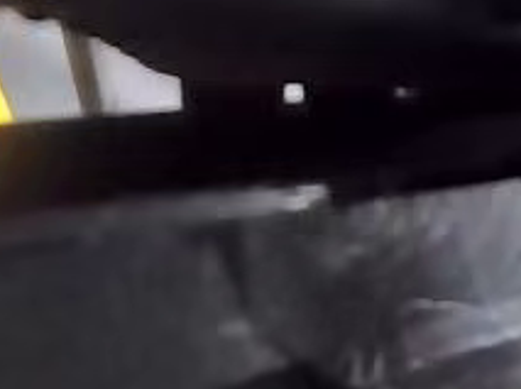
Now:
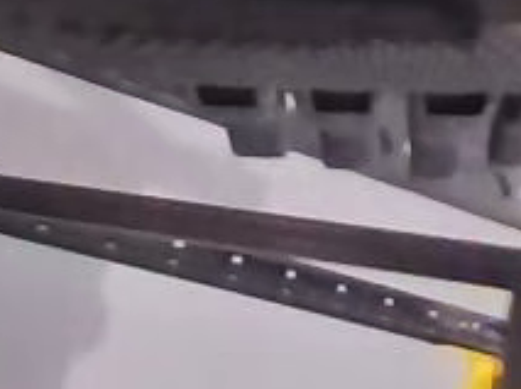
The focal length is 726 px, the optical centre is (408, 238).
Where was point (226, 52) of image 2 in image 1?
on the gripper
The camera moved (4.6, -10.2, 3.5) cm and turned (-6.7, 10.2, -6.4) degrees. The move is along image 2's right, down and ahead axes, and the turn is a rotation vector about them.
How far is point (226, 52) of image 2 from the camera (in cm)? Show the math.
Same point in image 1: it moves with the camera, so can't triangulate
Depth ≈ 6.7 cm
